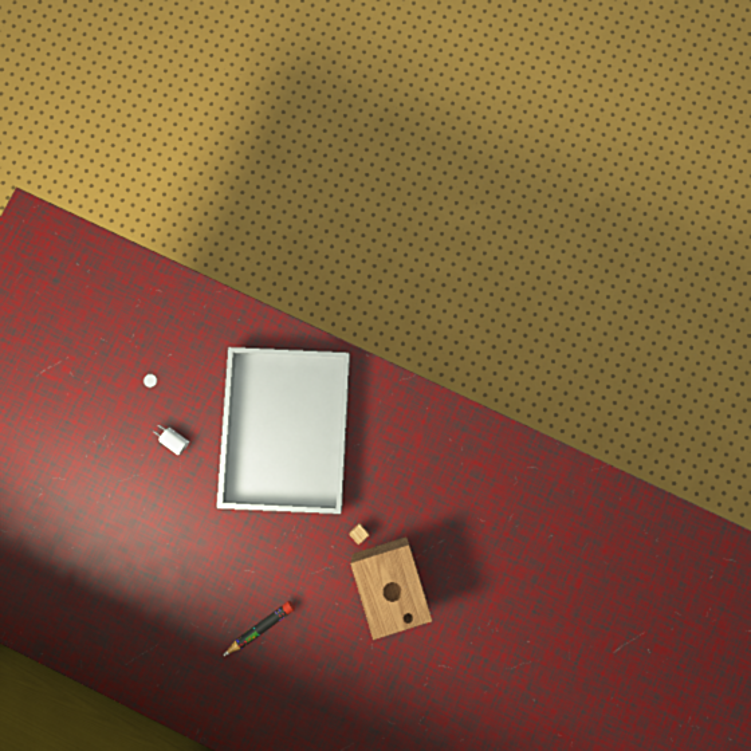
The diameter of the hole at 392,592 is 2.9 cm.
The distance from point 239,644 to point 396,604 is 26.4 cm.
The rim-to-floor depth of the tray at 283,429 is 2.3 cm.
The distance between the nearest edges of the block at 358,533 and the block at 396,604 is 1.5 cm.
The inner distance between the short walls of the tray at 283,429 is 24.2 cm.
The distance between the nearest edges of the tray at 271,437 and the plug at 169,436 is 6.0 cm.
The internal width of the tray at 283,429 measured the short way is 18.2 cm.
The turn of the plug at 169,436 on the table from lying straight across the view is 36 degrees.
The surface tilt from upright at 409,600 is 89 degrees.
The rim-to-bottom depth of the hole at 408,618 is 2.0 cm.
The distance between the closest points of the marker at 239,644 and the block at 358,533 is 14.3 cm.
